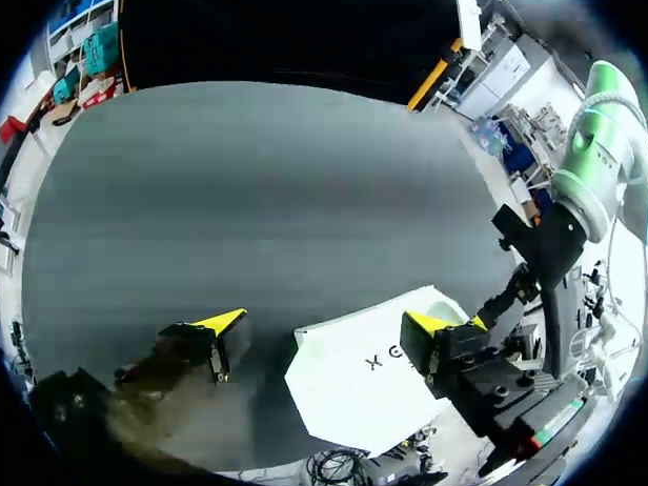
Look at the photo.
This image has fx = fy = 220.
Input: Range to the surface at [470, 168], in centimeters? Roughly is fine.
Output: Maybe 57 cm.
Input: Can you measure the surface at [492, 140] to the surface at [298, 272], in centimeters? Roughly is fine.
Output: Just about 389 cm.
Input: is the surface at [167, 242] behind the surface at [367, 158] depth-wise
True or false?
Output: False
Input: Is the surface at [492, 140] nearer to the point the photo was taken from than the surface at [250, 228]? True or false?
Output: False
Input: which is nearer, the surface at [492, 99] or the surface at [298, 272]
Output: The nearer one is the surface at [298, 272].
